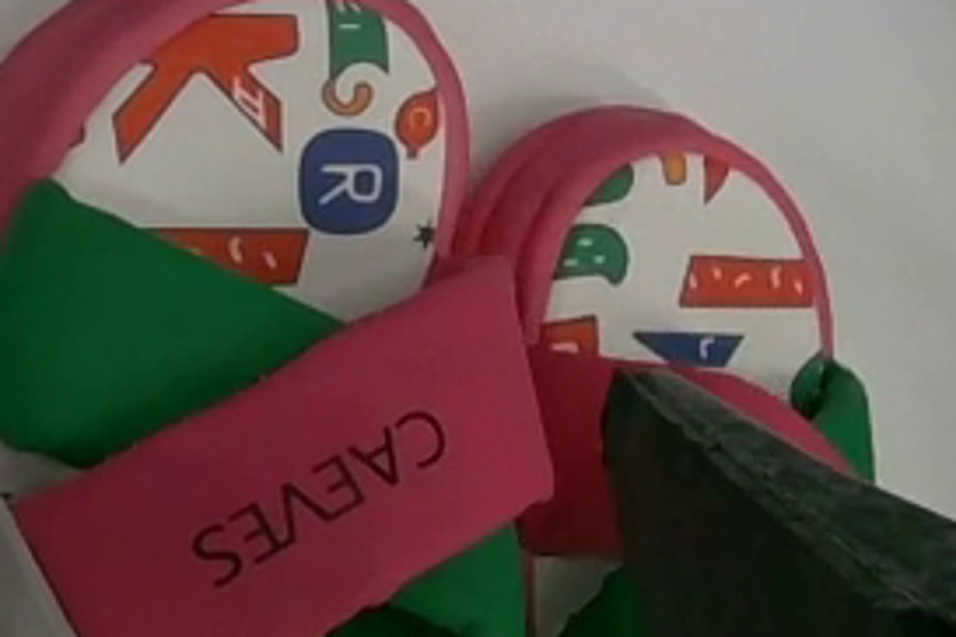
With a dark bar growing down from the image's top, would the flip-flop seen at (208, 173) stay uncovered longer than the pink strap seen at (285, 509)?
no
To shove the flip-flop seen at (208, 173) toward the middle of the image, which side of it do you press on, left or right?
left
Would someone who claims the flip-flop seen at (208, 173) lies right of the image centre be mistaken?
yes
To retreat from the pink strap seen at (285, 509), should a gripper at the image's centre head left or right in the picture?
right
